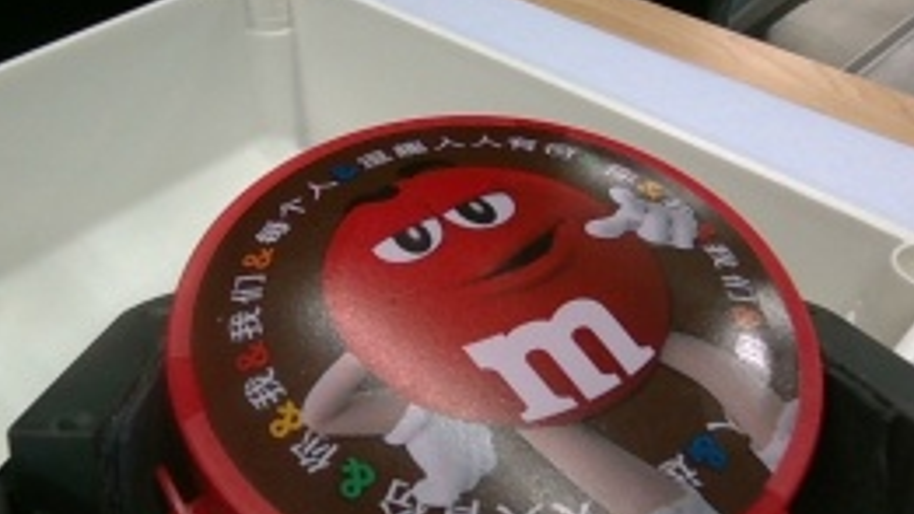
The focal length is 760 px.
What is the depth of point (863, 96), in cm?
41.6
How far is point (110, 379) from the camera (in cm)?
7.5
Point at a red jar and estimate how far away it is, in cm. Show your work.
Location: (495, 375)
Opposite edges: (180, 424), (817, 424)
Span in the image = 817 - 180 = 637 px
True span ≈ 6.1 cm
Distance from the camera = focal length × true span / span in the image = 760 × 6.1 / 637 = 7.3 cm
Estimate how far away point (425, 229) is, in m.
0.090
